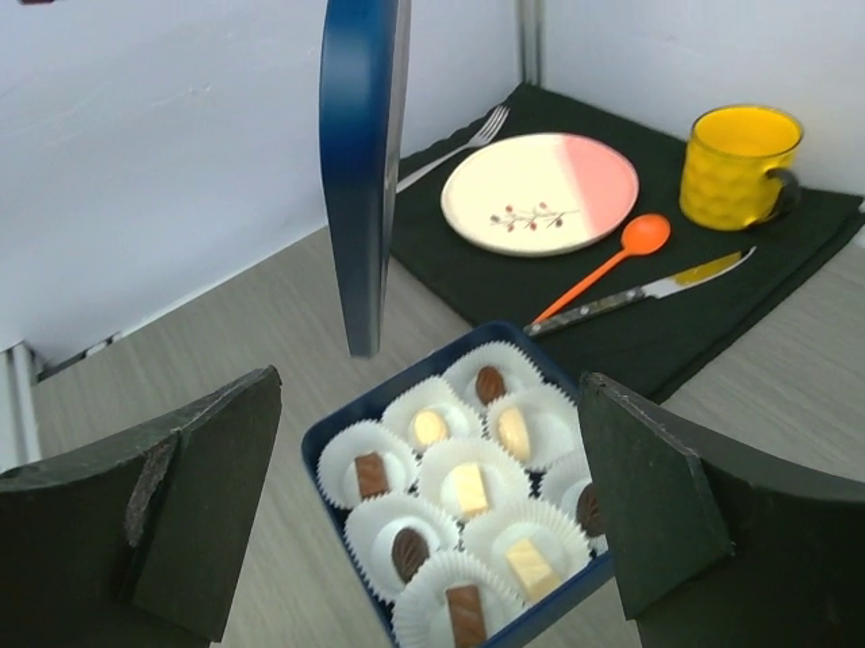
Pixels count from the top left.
[request] A puck slides from the yellow mug horizontally toward the right border of the image. Will it go over the image's central vertical line?
[reply] no
[request] If this photo were rotated a quarter turn clockwise, which part would the yellow mug end up in, top or bottom?
[reply] bottom
